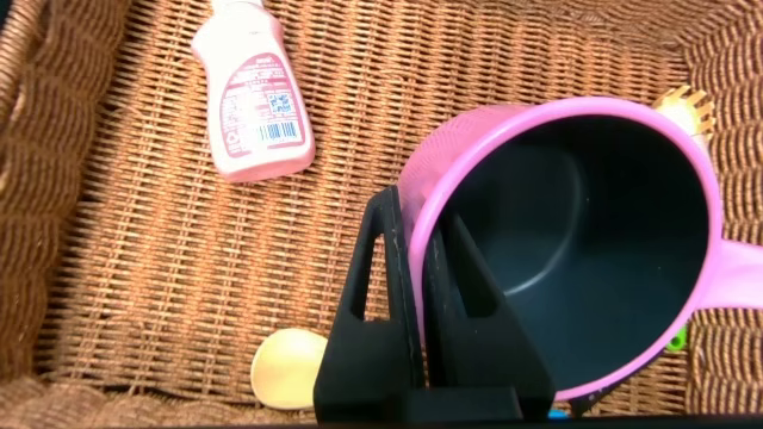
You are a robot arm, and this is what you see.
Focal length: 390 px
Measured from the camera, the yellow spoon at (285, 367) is 8 inches away.
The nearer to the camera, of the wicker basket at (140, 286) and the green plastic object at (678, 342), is the wicker basket.
